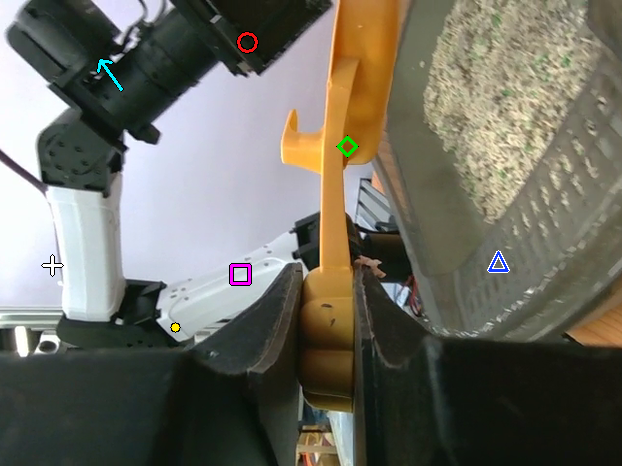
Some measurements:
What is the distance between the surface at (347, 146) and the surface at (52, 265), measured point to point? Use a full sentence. distance from the surface at (347, 146) to the surface at (52, 265) is roughly 78.2 centimetres
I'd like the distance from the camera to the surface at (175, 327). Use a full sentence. The z-distance from the camera to the surface at (175, 327) is 50.8 centimetres.
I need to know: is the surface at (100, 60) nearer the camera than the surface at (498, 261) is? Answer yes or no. No
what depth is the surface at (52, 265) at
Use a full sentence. Measured from the camera, the surface at (52, 265) is 78.8 centimetres away.
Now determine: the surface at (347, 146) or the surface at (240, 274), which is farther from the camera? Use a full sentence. Of the pair the surface at (347, 146) and the surface at (240, 274), the one farther out is the surface at (240, 274).
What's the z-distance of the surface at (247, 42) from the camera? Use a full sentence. The surface at (247, 42) appears at a camera distance of 33.6 centimetres.
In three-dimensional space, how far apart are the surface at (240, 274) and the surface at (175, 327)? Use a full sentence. Measured point to point, the surface at (240, 274) and the surface at (175, 327) are 10.3 centimetres apart.
